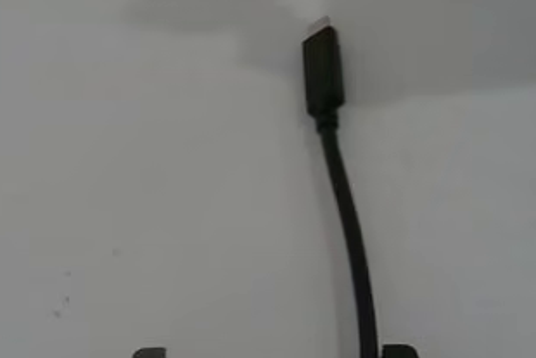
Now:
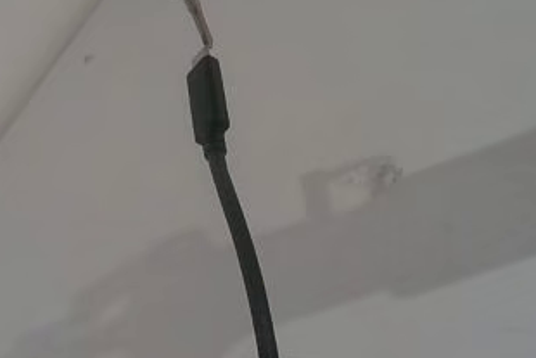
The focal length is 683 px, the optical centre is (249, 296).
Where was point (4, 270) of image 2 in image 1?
out of view
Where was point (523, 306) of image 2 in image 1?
out of view
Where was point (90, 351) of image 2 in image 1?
[27, 157]
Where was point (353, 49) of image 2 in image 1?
out of view
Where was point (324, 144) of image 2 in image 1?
out of view
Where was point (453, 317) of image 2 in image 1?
out of view
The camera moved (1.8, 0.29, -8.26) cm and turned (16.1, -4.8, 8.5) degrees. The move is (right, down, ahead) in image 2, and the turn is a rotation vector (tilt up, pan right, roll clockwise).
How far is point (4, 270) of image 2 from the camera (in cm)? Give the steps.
In image 1: out of view, so can't triangulate
Estimated depth ≈ 38.9 cm
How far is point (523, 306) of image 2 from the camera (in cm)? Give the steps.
In image 1: out of view, so can't triangulate
Estimated depth ≈ 26.0 cm
